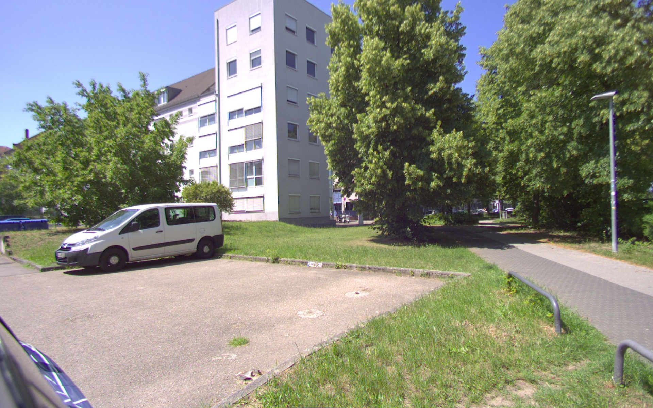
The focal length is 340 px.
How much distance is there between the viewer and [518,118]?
1332 cm

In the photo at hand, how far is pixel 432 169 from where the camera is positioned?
1320 cm

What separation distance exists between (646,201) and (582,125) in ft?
10.4

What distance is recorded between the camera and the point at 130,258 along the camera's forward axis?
978 centimetres

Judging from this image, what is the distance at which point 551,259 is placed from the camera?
897 centimetres

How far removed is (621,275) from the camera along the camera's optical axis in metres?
6.71

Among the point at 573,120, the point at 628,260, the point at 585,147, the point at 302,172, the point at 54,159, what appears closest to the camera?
the point at 628,260

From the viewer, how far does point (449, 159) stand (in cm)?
1195

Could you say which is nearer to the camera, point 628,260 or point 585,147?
point 628,260

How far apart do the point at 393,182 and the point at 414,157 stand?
142 centimetres

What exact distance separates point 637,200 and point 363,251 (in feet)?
30.7

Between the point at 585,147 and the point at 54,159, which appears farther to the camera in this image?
the point at 54,159

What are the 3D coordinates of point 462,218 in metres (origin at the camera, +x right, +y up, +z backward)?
(11.48, -1.22, -27.60)

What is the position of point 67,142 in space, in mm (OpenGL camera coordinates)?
(-13629, 3128, -18214)

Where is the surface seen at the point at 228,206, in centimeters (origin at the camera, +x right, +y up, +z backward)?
(-749, -31, -2719)

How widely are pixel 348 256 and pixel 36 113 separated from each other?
17046 millimetres

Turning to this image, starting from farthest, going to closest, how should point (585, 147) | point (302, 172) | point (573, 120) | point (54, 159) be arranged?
point (302, 172) → point (54, 159) → point (573, 120) → point (585, 147)

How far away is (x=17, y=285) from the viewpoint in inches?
297

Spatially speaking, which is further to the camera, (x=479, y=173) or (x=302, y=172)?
(x=302, y=172)

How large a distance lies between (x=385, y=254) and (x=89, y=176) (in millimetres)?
14541

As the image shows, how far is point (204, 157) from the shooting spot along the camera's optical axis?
113 feet

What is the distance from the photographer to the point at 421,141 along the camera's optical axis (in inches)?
525

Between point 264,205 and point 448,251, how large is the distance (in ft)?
66.0
